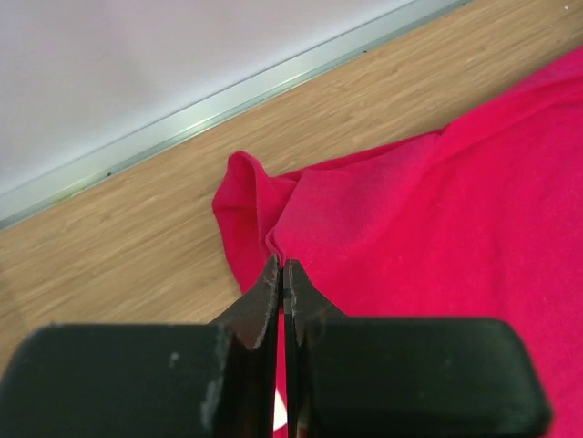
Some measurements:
nearer item, the spot at x=454, y=388 vs the spot at x=516, y=315	The spot at x=454, y=388
range to the spot at x=484, y=193	32 cm
measured depth of the spot at x=467, y=234	31 cm
the spot at x=261, y=205 observed depth	27 cm
the spot at x=533, y=227 distance from viewpoint	32 cm
point-to-point distance the spot at x=454, y=388–the spot at x=261, y=205	25 cm
